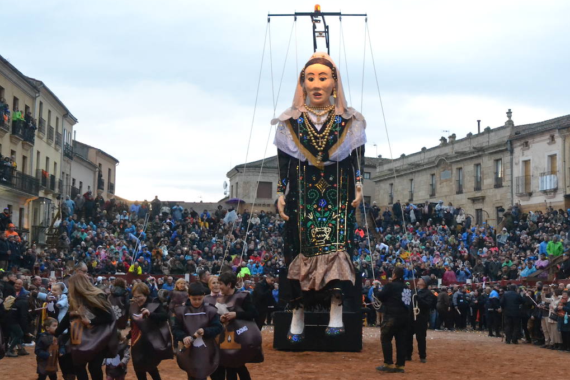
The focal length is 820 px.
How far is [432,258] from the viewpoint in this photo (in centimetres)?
3105

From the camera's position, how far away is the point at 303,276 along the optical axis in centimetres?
1361

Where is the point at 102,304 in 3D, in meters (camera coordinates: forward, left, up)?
(8.58, 1.91, -1.19)

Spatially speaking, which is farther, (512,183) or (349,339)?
(512,183)

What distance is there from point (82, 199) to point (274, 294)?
16.4 metres

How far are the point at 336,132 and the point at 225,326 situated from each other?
625cm

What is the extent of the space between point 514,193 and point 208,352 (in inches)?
1415

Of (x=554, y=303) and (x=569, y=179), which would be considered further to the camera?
(x=569, y=179)

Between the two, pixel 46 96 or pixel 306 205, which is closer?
pixel 306 205

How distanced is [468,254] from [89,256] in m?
14.2

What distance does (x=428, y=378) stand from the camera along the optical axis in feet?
36.6

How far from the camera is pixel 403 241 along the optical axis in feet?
110

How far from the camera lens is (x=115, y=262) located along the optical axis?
27.1m

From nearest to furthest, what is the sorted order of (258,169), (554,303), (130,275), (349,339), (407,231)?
(349,339) < (554,303) < (130,275) < (407,231) < (258,169)

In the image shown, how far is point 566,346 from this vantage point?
16.9 metres

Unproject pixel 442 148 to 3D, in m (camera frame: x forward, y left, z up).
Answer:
(49.10, -9.51, 2.50)

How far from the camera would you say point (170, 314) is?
9595mm

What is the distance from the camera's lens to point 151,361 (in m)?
8.94

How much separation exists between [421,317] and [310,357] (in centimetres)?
193

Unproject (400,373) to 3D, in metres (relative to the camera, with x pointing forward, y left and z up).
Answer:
(11.56, -1.64, -2.60)

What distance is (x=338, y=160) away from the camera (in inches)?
554

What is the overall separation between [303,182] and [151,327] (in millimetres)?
5828

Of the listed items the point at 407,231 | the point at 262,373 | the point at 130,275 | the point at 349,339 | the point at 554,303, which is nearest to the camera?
the point at 262,373
